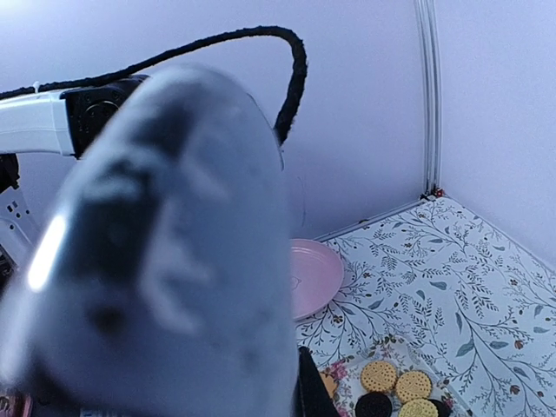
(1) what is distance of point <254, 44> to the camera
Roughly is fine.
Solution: 0.47 m.
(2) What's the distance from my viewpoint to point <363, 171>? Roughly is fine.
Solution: 0.65 m.
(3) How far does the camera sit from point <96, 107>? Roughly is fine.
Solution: 0.18 m.
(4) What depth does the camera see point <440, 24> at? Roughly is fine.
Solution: 0.49 m.
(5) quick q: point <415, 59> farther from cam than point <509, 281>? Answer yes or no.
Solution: Yes.
